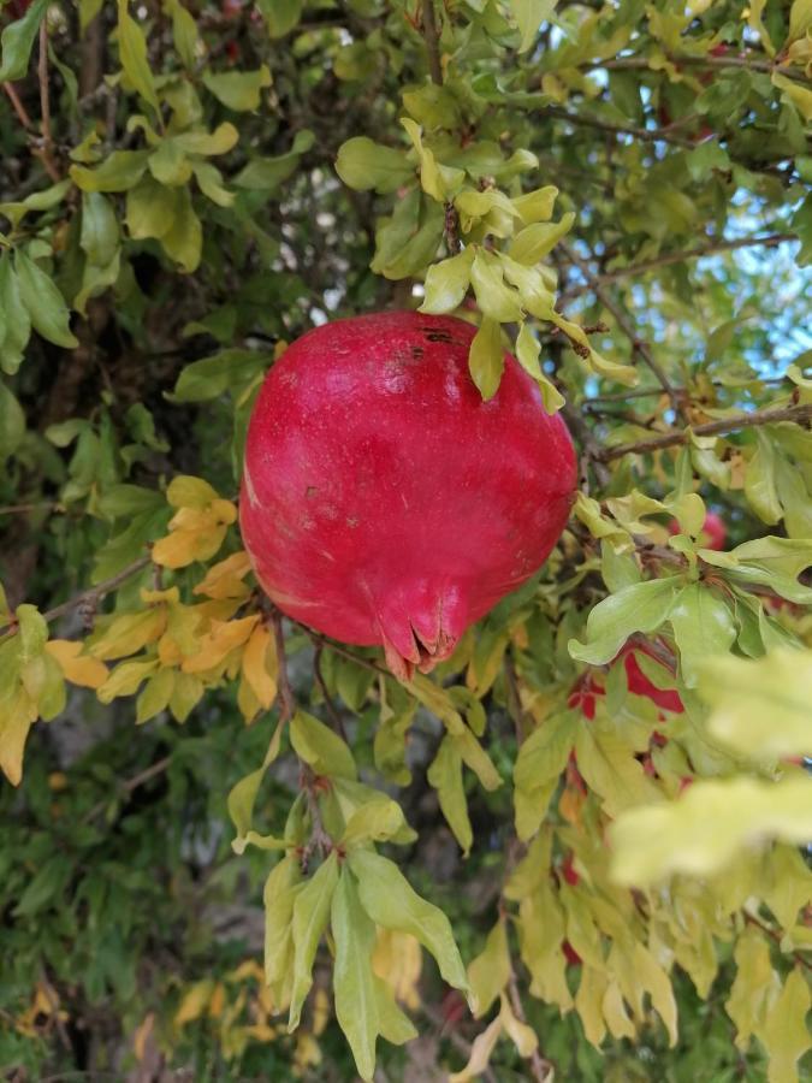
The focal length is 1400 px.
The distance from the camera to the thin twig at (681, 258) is 55.2 cm.
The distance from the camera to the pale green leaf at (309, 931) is 38.4 cm.
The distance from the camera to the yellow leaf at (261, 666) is 45.2 cm.
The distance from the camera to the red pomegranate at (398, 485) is 37.4 cm.
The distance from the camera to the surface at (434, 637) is 39.3 cm.
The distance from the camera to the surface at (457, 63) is 41.8 cm.
